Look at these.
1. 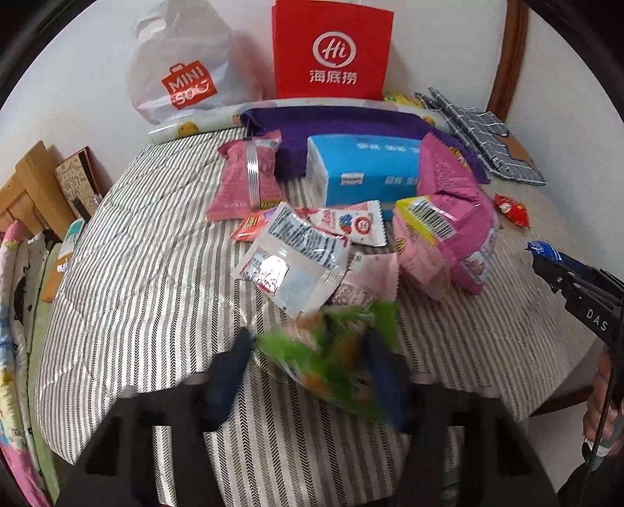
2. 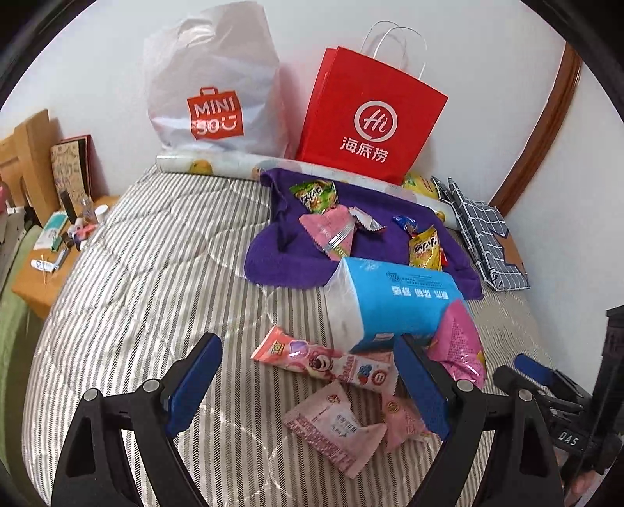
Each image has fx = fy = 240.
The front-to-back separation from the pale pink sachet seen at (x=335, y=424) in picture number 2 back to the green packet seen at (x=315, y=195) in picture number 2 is 177 mm.
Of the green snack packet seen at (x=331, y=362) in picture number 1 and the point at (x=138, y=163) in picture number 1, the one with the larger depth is the point at (x=138, y=163) in picture number 1.
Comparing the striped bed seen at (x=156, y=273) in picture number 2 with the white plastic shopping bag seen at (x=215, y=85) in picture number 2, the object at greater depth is the white plastic shopping bag.
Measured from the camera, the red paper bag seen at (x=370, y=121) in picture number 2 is 367 mm away.
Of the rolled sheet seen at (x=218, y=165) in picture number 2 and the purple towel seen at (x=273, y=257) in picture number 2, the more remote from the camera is the rolled sheet.
